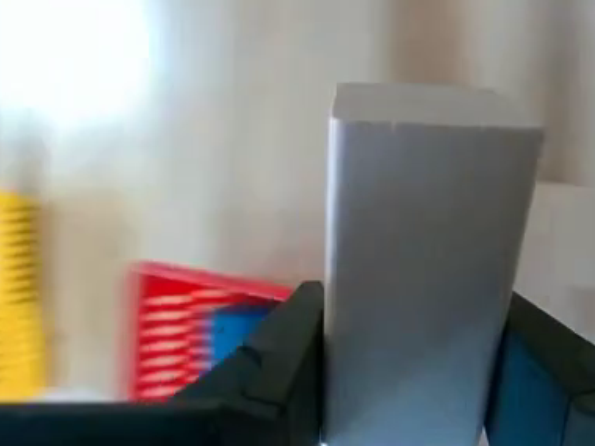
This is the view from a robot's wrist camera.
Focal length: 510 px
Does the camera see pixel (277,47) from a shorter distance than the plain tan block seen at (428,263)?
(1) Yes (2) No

2

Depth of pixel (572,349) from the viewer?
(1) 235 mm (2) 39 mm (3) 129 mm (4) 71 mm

4

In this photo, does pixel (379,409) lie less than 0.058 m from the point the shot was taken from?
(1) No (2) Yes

1

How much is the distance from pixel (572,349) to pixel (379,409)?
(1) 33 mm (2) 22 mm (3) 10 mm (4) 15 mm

1

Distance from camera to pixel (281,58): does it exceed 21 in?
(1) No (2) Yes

1

